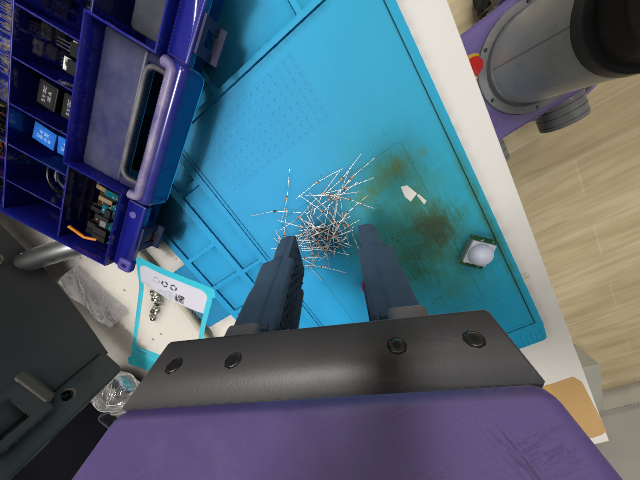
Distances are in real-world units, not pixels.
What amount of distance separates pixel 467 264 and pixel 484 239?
29 mm

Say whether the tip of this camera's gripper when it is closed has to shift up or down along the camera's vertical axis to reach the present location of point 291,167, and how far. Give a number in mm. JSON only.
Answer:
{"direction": "up", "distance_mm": 74}

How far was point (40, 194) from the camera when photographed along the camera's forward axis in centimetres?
19.7

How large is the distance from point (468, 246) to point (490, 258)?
0.79 inches

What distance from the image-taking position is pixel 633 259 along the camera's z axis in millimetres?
959

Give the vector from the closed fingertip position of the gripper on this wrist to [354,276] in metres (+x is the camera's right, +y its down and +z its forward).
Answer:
(0.031, 0.034, 0.097)

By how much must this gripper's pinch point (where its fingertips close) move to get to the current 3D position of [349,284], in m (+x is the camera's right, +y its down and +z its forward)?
(0.026, 0.044, 0.101)

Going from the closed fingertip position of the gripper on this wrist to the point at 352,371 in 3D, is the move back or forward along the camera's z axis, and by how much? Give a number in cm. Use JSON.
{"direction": "back", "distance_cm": 10.0}

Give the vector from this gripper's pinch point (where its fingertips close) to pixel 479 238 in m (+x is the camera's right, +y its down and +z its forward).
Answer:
(0.146, -0.007, 0.065)

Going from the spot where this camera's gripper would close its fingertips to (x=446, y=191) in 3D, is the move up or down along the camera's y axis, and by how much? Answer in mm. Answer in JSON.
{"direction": "up", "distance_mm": 51}

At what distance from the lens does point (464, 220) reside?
0.722ft

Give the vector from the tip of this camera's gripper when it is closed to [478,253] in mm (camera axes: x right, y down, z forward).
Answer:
(140, 7, 58)

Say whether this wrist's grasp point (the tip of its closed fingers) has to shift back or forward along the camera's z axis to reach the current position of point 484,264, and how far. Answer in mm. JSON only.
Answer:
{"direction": "forward", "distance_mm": 61}

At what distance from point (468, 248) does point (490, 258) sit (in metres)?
0.019

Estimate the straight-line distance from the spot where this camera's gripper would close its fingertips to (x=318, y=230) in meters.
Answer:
0.084

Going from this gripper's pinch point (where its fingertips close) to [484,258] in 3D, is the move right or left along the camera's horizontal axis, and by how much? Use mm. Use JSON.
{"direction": "right", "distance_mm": 144}

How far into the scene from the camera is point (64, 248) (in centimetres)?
23.7

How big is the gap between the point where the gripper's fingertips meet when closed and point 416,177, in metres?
0.118

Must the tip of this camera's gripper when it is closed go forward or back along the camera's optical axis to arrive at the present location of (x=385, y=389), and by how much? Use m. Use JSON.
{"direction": "back", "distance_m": 0.105}

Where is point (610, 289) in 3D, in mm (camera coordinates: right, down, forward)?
(1285, 219, 1012)
